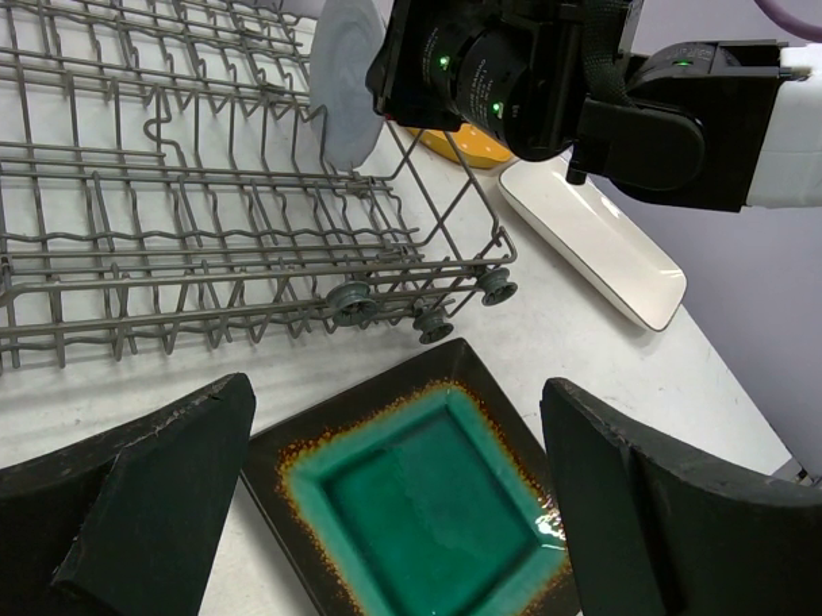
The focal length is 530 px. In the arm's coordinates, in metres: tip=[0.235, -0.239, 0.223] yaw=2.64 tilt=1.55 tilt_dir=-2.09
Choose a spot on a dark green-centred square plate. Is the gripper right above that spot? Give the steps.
Dark green-centred square plate: at (403, 493)
Going straight down, the gripper lands at: (232, 562)
Offset right in the picture ~ 0.098 m
Offset up in the picture ~ 0.052 m
Picture right, in the arm's axes = (cos(yaw), sin(yaw)) = (cos(2.64), sin(2.64)) = (-0.877, 0.481)
Picture up, in the arm's axes = (-sin(yaw), cos(yaw)) = (-0.481, -0.877)
Move = offset right * picture right + offset up * picture up = 0.098 * (-0.877, 0.481) + 0.052 * (-0.481, -0.877) = (-0.111, 0.002) m
New position = tip + move = (0.235, -0.239) + (-0.111, 0.002) = (0.124, -0.237) m
Length of the move = sqrt((-0.111)**2 + 0.002**2) = 0.111 m
Lined up (within 0.02 m)? 0.111 >= 0.02, so no
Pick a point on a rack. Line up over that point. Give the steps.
Rack: at (169, 203)
Going straight down, the gripper lands at: (232, 562)
Offset right in the picture ~ -0.102 m
Offset up in the picture ~ 0.245 m
Picture right, in the arm's axes = (cos(yaw), sin(yaw)) = (cos(2.64), sin(2.64)) = (-0.877, 0.481)
Picture up, in the arm's axes = (-sin(yaw), cos(yaw)) = (-0.481, -0.877)
Move = offset right * picture right + offset up * picture up = -0.102 * (-0.877, 0.481) + 0.245 * (-0.481, -0.877) = (-0.028, -0.264) m
New position = tip + move = (0.235, -0.239) + (-0.028, -0.264) = (0.207, -0.503) m
Length of the move = sqrt((-0.028)**2 + (-0.264)**2) = 0.265 m
Lined up to begin with (within 0.02 m)? 0.265 >= 0.02, so no
